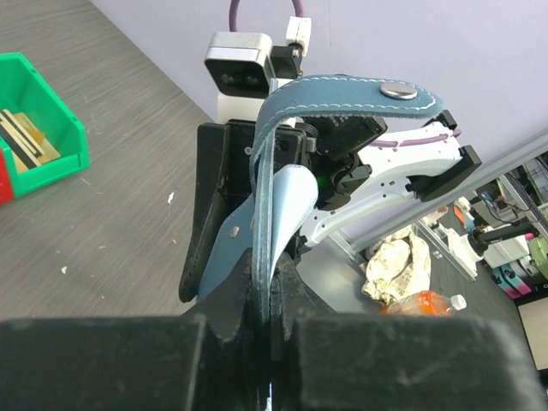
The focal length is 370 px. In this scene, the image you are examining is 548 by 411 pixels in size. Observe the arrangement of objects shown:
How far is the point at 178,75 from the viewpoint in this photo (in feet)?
2.845

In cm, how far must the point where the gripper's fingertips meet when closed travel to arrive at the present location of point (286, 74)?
15.1

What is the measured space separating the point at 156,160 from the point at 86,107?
5.95 inches

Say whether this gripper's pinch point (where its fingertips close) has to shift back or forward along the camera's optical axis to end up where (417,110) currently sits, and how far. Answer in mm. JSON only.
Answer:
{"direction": "back", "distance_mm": 46}

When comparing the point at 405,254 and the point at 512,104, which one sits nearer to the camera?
the point at 512,104

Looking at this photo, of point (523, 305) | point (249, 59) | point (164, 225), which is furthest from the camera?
point (523, 305)

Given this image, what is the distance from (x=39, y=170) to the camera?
0.489m

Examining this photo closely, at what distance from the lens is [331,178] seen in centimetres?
36.8

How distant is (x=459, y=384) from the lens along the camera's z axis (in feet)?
0.100

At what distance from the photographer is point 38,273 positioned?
468 mm

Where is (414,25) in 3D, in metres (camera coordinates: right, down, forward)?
(0.262, -0.335, 0.689)

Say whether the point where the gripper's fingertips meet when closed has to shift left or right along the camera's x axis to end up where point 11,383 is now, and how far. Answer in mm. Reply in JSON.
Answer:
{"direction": "left", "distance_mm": 17}

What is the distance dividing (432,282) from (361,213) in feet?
2.635

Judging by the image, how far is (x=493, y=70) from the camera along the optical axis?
2.294 feet

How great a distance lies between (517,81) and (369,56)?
11.00 inches

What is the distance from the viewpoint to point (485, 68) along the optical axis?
0.700 m

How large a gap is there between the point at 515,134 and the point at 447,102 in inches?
6.01

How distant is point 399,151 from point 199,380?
1.471ft

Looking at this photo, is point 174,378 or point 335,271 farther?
point 335,271

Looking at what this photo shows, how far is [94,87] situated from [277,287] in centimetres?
72.7

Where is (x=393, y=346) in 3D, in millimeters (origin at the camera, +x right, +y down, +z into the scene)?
(10, 12, 32)

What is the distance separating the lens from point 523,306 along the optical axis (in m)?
4.574

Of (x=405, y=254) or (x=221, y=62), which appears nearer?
(x=221, y=62)

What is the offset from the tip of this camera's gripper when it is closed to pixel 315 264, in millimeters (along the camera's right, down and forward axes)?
(102, 119, 724)

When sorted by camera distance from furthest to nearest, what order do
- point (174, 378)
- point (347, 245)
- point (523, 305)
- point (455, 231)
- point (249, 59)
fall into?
point (523, 305)
point (455, 231)
point (347, 245)
point (249, 59)
point (174, 378)

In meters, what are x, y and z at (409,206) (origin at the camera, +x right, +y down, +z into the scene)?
(0.332, 0.003, 0.911)

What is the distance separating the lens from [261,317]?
0.313 ft
